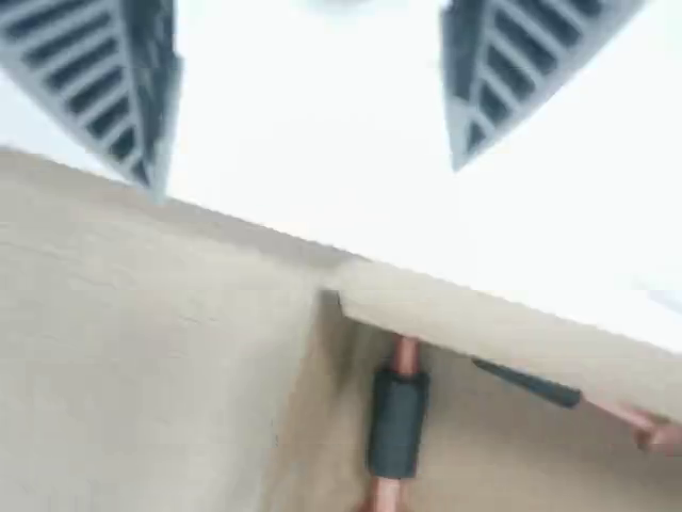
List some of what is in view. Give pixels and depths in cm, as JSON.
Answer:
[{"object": "black sleeve", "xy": [396, 421], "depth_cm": 24.5}]

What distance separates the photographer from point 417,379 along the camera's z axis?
10.00 inches

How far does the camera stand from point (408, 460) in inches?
9.60

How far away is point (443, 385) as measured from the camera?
270mm

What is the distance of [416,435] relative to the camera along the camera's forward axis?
0.247 m

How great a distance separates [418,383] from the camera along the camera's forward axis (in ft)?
0.825

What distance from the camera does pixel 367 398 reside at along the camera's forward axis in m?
0.262

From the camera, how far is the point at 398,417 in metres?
0.245

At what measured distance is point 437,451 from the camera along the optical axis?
0.859 feet
